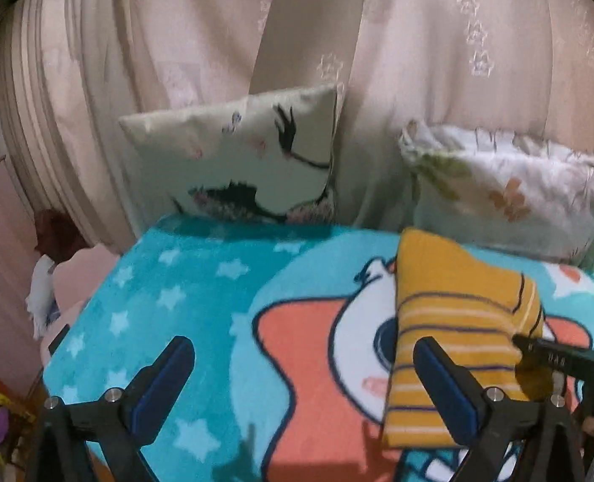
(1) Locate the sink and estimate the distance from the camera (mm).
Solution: Not found
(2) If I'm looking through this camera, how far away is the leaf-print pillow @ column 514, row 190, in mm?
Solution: 275
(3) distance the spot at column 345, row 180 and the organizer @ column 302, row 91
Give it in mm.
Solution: Not visible
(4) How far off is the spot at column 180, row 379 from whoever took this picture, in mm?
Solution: 87
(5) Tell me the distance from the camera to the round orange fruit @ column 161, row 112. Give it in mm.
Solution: Not in this picture
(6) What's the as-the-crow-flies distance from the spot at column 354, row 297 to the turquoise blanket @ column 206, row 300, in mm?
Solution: 216
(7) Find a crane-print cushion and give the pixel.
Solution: column 244, row 160
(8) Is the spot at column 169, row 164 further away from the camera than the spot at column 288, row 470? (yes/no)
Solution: Yes
